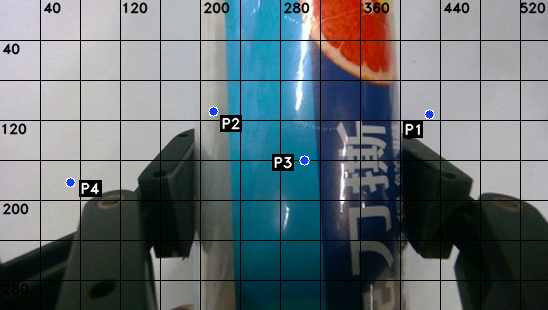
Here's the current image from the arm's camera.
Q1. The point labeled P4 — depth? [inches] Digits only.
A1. 5

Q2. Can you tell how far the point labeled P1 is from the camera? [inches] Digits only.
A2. 6

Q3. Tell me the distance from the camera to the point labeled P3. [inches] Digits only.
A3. 3

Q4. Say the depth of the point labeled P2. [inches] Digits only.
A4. 3

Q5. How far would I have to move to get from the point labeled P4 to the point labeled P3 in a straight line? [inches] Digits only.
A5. 5

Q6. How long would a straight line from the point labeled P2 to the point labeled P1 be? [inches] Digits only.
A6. 5

